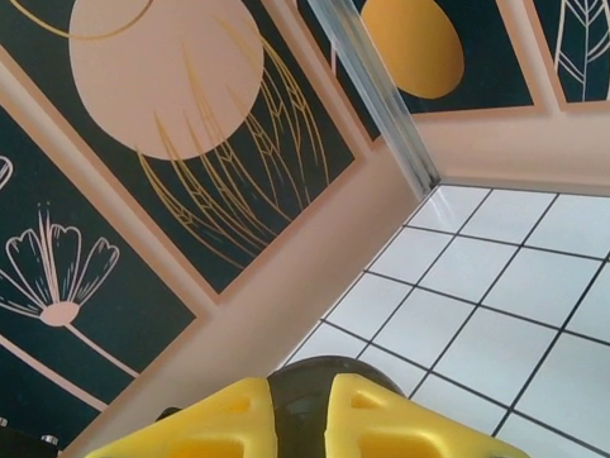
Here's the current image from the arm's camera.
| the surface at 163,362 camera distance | 67 cm |
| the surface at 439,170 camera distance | 86 cm |
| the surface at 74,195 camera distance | 58 cm |
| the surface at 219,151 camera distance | 68 cm |
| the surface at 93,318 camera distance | 61 cm |
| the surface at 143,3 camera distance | 60 cm |
